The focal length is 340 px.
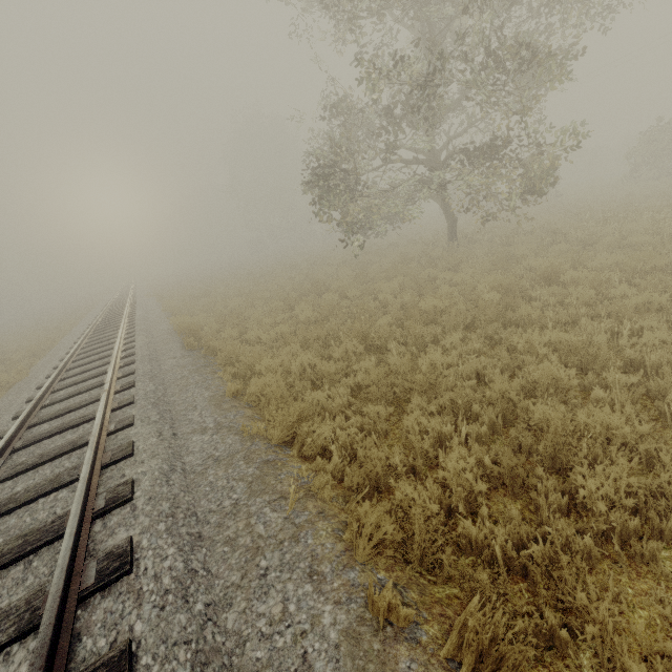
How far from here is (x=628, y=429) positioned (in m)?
3.25

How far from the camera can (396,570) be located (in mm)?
2904

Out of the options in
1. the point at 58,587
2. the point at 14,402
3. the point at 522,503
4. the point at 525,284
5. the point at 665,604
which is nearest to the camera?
the point at 665,604

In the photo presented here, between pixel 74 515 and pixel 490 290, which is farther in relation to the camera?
pixel 490 290

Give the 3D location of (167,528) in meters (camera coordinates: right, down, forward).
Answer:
(-1.70, 1.94, 3.38)

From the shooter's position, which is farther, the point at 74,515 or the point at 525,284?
the point at 525,284

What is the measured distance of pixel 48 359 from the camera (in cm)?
1365

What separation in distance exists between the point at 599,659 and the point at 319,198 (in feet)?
41.3

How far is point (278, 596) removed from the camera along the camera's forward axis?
8.55ft

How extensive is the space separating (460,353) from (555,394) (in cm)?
183

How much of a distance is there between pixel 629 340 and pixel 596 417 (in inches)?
117

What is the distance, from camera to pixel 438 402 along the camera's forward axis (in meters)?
4.91

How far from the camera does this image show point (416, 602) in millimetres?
2586

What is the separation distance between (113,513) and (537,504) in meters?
4.43

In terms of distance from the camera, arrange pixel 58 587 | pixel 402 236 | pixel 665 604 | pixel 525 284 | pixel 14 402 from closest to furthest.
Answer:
pixel 665 604, pixel 58 587, pixel 525 284, pixel 14 402, pixel 402 236

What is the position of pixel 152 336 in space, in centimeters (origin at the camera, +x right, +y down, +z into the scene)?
(-703, 2, 1288)

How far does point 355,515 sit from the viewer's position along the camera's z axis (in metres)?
3.16

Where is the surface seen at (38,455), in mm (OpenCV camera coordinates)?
(-4783, 1915, 5398)

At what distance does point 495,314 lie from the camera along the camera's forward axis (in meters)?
6.97

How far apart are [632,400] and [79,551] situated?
623 cm

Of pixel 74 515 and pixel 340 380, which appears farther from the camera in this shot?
pixel 340 380

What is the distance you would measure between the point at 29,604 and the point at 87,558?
0.46 m
